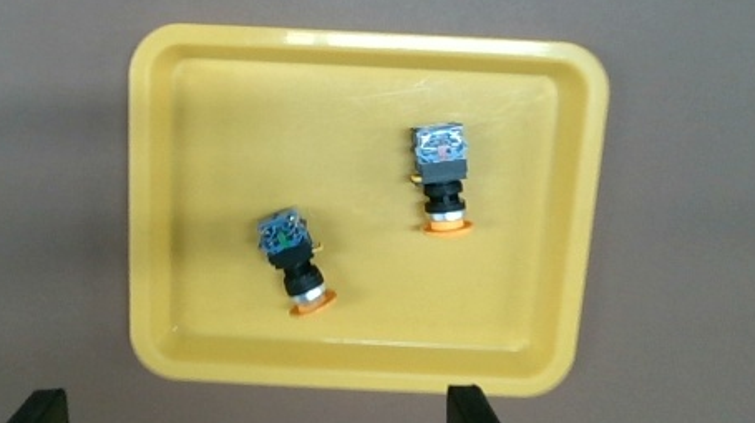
Query: The shallow yellow plastic tray at x=156, y=261 is how far from the camera?
Result: The shallow yellow plastic tray at x=156, y=261 sits about 48.4 cm away.
Query: For my lab report, what is the width of the shallow yellow plastic tray at x=156, y=261?
Result: I'd put it at 33.5 cm.
